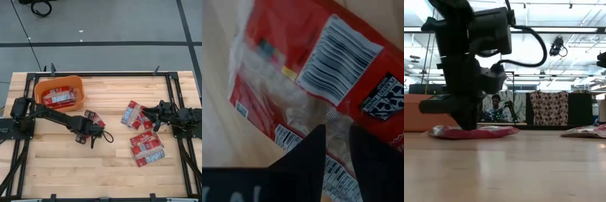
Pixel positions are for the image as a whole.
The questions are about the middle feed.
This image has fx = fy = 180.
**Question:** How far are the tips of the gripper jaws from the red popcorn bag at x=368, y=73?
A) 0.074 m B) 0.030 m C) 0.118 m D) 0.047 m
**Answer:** D)

